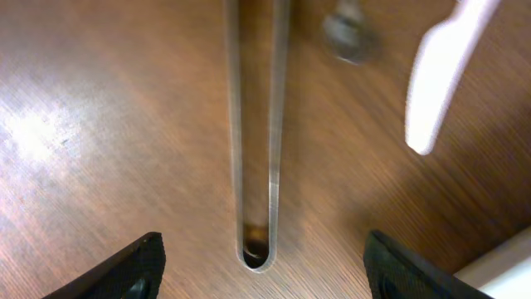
left or right from the gripper to the white plastic utensil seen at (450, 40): Right.
Cam view up-or-down from the tool axis for the white plastic utensil: Up.
gripper approach distance the white plastic utensil: 10.7 cm.
